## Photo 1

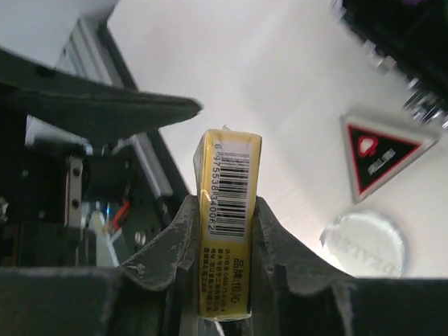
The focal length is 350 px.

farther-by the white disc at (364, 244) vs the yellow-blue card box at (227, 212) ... 5.4 inches.
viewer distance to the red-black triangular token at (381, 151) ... 9.8 inches.
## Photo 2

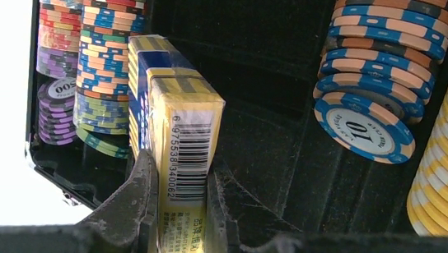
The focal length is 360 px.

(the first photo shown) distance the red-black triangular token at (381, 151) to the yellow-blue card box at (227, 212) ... 6.8 inches.
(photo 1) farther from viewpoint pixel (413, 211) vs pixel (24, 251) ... Pixel (413, 211).
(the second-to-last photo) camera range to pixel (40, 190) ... 7.7 inches.
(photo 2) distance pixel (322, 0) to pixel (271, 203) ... 4.1 inches.
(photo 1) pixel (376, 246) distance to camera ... 9.9 inches.
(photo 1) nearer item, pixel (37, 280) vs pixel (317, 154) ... Pixel (37, 280).
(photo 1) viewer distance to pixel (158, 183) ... 16.2 inches.
